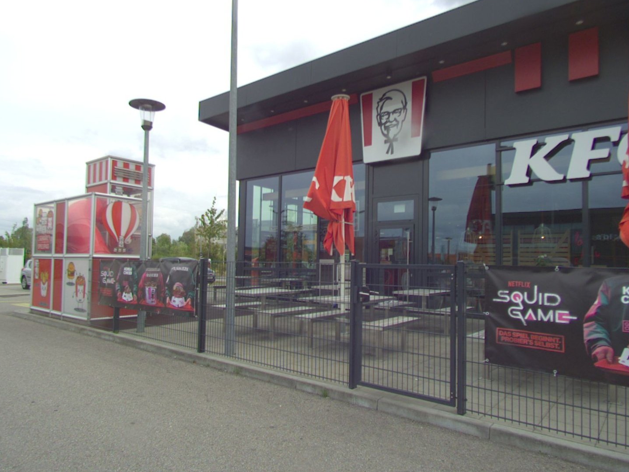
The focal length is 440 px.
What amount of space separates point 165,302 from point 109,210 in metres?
5.09

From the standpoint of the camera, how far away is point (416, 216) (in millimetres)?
11369

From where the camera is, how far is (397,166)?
1182 centimetres

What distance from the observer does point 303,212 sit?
25.3 feet

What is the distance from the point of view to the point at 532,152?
9.76m

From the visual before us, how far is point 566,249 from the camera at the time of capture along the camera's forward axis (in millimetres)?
9372

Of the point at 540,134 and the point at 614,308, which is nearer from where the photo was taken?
the point at 614,308

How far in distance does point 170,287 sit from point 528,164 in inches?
309

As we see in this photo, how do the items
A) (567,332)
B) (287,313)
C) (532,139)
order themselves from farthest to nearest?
1. (287,313)
2. (532,139)
3. (567,332)

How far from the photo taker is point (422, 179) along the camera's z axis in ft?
37.4

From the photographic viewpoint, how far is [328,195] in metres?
7.77

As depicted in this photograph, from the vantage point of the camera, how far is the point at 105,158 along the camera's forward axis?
10356mm

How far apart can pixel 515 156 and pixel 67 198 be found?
968 cm

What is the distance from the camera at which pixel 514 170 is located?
388 inches

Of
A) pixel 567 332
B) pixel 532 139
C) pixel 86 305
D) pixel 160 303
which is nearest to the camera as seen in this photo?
pixel 160 303

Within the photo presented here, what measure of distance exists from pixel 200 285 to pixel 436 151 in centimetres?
751

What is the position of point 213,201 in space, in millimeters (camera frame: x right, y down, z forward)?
(-6771, -2294, 28933)

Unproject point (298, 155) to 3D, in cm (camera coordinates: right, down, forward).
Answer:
(-52, -247, 1378)

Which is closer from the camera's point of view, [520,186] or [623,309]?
[623,309]

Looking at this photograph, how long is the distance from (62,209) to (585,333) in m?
11.0

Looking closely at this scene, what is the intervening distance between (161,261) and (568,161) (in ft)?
28.3

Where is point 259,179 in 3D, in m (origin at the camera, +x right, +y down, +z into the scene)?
(-1.90, -1.89, 14.98)
